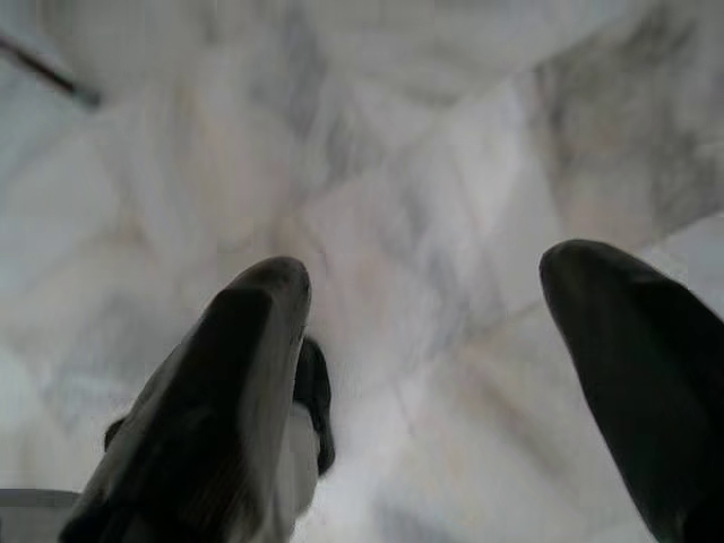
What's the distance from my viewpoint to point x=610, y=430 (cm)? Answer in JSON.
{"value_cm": 7.7}
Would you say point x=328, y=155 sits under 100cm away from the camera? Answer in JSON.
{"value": true}
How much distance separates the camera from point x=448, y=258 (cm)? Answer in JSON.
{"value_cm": 64.7}
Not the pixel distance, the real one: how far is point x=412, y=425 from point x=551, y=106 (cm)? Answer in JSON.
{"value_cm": 49.0}
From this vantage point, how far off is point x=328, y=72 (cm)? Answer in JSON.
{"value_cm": 64.3}
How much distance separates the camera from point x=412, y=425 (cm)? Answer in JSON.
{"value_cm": 64.9}
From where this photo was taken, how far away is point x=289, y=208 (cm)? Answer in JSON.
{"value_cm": 64.7}
